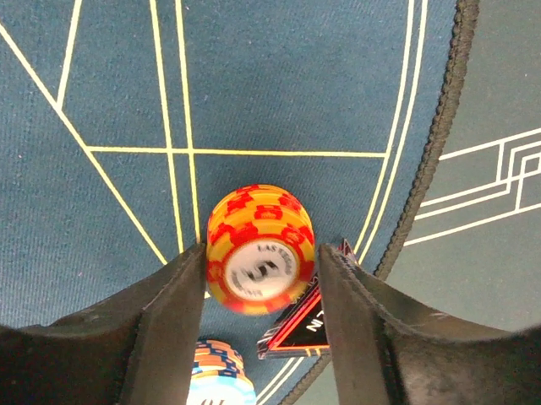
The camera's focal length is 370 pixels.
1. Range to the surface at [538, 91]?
About 14.7 cm
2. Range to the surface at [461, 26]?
About 12.6 cm
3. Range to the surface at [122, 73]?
About 11.4 cm
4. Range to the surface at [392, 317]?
About 7.8 cm
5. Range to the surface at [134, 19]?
About 10.8 cm
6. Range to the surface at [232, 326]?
About 17.2 cm
